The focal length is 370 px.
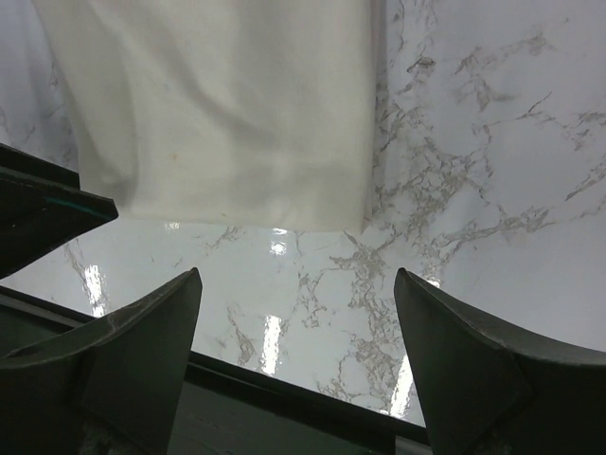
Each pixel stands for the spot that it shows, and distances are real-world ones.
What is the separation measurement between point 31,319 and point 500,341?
425mm

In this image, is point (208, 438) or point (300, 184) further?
point (208, 438)

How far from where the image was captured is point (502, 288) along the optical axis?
206 mm

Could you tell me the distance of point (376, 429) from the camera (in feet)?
0.90

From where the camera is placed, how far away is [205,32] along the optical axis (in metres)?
0.21

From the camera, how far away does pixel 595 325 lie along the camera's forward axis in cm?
19.7

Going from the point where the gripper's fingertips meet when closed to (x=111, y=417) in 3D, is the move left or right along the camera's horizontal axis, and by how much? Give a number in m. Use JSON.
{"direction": "left", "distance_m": 0.040}

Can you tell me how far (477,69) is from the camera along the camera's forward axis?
0.17 meters

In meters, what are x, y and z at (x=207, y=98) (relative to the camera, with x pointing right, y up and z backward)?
(-0.057, 0.079, -0.223)

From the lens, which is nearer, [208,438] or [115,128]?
[115,128]

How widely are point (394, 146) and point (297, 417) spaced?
0.724ft

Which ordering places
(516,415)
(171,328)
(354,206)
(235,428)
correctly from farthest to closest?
1. (235,428)
2. (354,206)
3. (171,328)
4. (516,415)

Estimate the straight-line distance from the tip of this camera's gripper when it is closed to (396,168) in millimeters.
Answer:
93

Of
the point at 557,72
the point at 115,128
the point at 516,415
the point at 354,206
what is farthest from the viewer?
the point at 115,128

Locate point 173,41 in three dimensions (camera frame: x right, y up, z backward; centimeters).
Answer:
(-7.5, 11.0, -21.7)

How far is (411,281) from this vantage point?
129 millimetres

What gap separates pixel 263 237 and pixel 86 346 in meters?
0.17

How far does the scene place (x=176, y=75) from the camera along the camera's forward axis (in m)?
0.22

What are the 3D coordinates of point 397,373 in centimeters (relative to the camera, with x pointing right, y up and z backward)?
(6.4, -9.7, -24.7)

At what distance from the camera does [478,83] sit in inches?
6.97

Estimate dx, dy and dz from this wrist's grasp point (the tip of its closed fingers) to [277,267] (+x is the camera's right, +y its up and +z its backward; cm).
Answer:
(-1.4, -0.6, -10.0)

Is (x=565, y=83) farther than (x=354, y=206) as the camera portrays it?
No

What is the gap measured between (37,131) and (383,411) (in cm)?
32.9

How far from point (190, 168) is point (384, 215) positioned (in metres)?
0.13

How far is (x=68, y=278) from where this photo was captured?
0.32 metres

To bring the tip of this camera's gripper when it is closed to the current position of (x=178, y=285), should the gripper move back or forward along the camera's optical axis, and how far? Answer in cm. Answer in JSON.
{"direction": "back", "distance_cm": 2.4}
